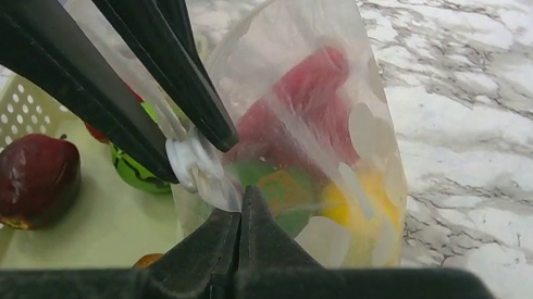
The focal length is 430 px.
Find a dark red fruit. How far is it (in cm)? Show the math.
Position in the image: (36, 173)
Opposite edges: (28, 229), (42, 135)
Apparent size = sqrt((42 - 28)**2 + (229 - 135)**2) = 95 px
True size ~ 8.2 cm
Depth = focal length * true size / apparent size = 430 * 8.2 / 95 = 37.1 cm
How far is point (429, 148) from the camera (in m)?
0.389
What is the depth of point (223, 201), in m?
0.122
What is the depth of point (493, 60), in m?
0.450
